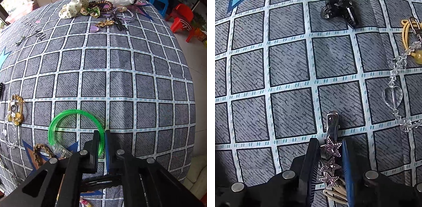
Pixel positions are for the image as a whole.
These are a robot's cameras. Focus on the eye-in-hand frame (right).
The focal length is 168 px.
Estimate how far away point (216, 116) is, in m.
0.128
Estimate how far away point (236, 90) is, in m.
0.133
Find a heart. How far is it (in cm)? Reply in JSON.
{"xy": [392, 97], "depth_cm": 13.7}
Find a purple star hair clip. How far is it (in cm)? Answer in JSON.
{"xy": [330, 150], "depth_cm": 12.7}
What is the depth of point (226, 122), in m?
0.129
